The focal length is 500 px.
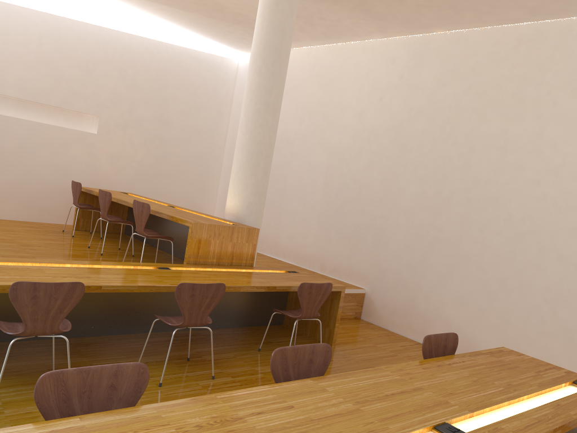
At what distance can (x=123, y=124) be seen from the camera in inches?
300

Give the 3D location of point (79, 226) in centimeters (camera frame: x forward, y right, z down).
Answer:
(692, -289, 14)

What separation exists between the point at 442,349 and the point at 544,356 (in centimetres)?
203

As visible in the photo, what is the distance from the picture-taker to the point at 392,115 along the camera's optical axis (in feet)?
20.0

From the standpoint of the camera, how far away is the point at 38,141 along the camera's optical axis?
22.6 ft

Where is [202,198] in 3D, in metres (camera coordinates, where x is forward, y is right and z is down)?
(8.69, -1.50, -0.31)

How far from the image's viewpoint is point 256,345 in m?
4.44

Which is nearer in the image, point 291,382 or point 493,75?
point 291,382

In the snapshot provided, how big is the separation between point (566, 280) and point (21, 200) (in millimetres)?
6646

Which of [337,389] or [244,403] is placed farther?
[337,389]

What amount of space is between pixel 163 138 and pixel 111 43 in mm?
1590

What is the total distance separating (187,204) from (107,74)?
2404 mm

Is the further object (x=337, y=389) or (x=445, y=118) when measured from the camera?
(x=445, y=118)

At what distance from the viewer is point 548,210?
15.1 ft

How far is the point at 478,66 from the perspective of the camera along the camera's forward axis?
528cm

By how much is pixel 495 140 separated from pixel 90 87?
552cm

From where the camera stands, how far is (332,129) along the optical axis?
6.84m

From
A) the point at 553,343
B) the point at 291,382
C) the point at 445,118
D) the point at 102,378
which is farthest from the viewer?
the point at 445,118

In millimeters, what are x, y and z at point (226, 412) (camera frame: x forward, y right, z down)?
(1744, -215, 685)

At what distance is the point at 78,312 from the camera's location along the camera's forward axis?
3871 millimetres

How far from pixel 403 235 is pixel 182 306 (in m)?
3.23

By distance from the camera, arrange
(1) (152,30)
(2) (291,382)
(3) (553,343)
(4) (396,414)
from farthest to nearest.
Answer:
(1) (152,30) > (3) (553,343) > (2) (291,382) > (4) (396,414)

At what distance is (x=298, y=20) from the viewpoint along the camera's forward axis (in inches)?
247
